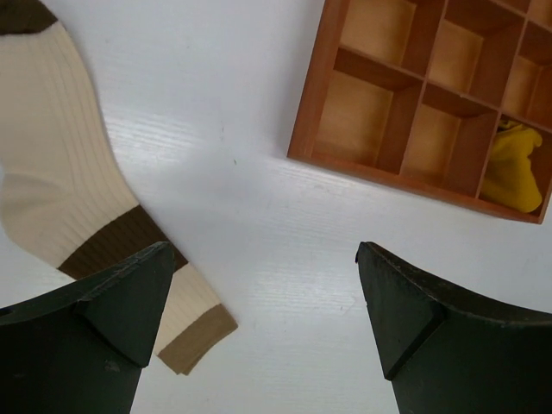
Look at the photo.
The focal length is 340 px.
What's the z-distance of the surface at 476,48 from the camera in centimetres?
33.9cm.
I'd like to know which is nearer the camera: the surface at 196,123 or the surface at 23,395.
The surface at 23,395.
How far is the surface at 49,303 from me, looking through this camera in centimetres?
8.3cm.
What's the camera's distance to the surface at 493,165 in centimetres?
31.6cm.
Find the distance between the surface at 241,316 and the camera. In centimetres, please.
31.5cm.
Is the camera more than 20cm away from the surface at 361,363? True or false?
True.
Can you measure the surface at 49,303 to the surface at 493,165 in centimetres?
35.6cm.
